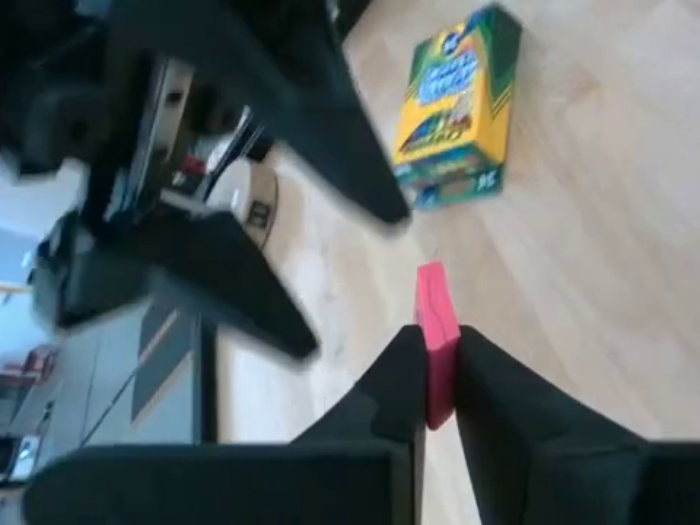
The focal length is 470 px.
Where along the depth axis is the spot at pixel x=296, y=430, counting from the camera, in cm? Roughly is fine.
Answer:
37
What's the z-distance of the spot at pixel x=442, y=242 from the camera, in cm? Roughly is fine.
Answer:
29
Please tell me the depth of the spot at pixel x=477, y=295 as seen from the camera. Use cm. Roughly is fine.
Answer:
26
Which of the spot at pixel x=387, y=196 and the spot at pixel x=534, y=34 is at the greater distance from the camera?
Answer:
spot at pixel x=534, y=34
